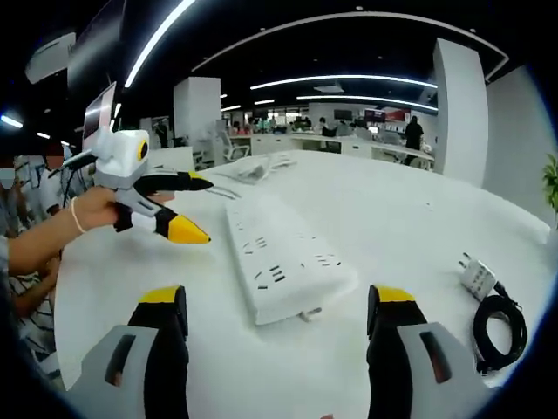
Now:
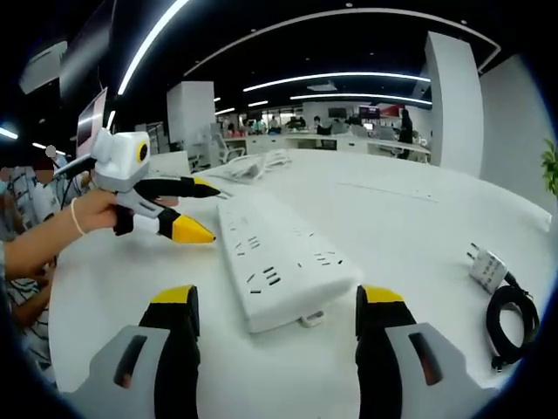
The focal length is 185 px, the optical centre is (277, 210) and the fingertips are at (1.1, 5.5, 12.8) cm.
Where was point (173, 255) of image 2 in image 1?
[172, 254]
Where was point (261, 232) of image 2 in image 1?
[267, 233]
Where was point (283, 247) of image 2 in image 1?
[288, 248]
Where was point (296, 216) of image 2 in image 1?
[300, 219]
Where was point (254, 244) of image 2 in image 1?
[261, 244]
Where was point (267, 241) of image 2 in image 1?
[273, 241]
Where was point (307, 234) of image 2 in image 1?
[310, 236]
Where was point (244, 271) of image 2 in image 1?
[252, 268]
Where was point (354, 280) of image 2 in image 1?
[352, 281]
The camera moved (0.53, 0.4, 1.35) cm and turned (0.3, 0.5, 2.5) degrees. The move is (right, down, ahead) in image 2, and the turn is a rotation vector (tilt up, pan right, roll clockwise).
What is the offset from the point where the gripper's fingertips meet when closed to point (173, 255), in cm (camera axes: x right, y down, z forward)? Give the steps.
Match in image 1: (172, 254)
Lens distortion: too large to triangulate
Depth by eye ~ 21.1 cm
Right of the camera ~ -13.7 cm
Down from the camera ~ 5.9 cm
From the fingertips = (right, down, depth) - fingertips = (-13.7, 5.9, 21.1) - (1.1, 5.5, 12.8) = (-14.8, 0.4, 8.3) cm
Between the fingers? no
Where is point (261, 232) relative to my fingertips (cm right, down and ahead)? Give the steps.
Match in image 1: (267, 233)
Lens distortion: small
Without the rotation = (267, 233) rotated by (-0.3, -0.5, -2.5) degrees = (266, 234)
Parallax in x = 266 - 261 = 5 px, too small to triangulate
Depth by eye ~ 18.0 cm
Right of the camera = (x - centre x) * depth / focal length = (261 - 277) * 18.0 / 185 = -1.6 cm
Down from the camera = (y - centre y) * depth / focal length = (232 - 210) * 18.0 / 185 = 2.1 cm
From the fingertips = (right, down, depth) - fingertips = (-1.6, 2.1, 18.0) - (1.1, 5.5, 12.8) = (-2.7, -3.4, 5.2) cm
Between the fingers? no
